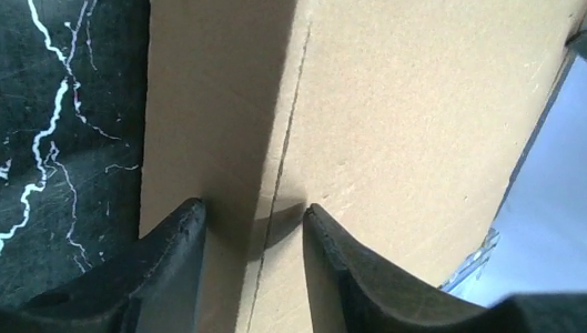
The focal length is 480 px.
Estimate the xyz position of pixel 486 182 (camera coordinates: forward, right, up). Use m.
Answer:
(0.302, 0.118, -0.010)

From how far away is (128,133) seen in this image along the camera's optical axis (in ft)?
0.535

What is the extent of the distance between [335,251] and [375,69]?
0.200 ft

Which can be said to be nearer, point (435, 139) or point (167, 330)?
point (167, 330)

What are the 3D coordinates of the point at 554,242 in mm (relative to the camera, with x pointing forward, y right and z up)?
(716, 374, -109)

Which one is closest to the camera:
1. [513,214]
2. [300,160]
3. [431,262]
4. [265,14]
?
[265,14]

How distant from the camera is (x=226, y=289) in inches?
5.92

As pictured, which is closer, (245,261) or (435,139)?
(245,261)

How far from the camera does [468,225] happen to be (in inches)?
12.66

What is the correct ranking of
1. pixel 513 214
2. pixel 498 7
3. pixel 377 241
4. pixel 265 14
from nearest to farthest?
pixel 265 14 → pixel 498 7 → pixel 377 241 → pixel 513 214

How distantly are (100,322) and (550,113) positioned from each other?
2.365 ft

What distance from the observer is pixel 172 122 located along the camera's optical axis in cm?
14.9

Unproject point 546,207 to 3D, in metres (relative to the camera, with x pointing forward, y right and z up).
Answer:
(0.709, 0.360, -0.057)

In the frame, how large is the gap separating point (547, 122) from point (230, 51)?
2.167 ft

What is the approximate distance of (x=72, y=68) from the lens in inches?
5.40

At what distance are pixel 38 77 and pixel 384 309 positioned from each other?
0.115m

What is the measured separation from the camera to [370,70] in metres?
0.139

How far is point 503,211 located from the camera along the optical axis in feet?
2.466

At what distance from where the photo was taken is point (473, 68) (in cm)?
19.4

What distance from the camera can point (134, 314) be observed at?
0.069m

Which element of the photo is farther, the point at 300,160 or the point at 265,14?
the point at 300,160

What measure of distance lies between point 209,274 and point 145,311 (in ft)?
0.266

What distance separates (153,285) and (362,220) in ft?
0.375
